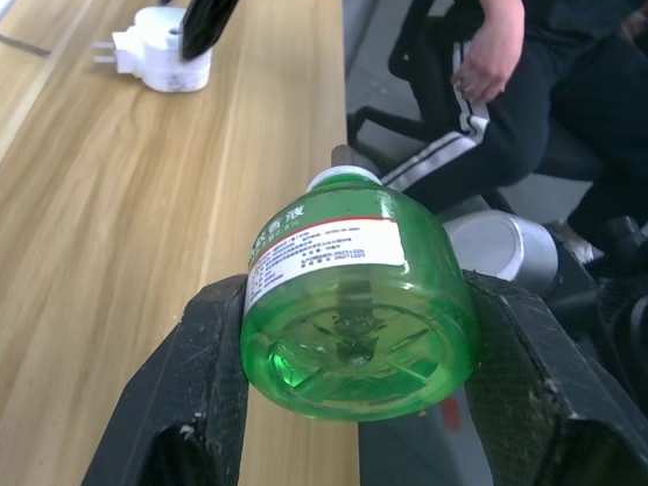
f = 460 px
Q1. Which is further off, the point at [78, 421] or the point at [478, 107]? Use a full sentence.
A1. Between the point at [478, 107] and the point at [78, 421], the one that lies farther from the camera is the point at [478, 107].

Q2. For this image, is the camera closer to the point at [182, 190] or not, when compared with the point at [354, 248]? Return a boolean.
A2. False

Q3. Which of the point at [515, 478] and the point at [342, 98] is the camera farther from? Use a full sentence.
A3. Between the point at [515, 478] and the point at [342, 98], the one lying at greater depth is the point at [342, 98].

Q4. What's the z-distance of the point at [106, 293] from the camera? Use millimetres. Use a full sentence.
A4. Along the camera's viewing axis, the point at [106, 293] is 260 mm out.

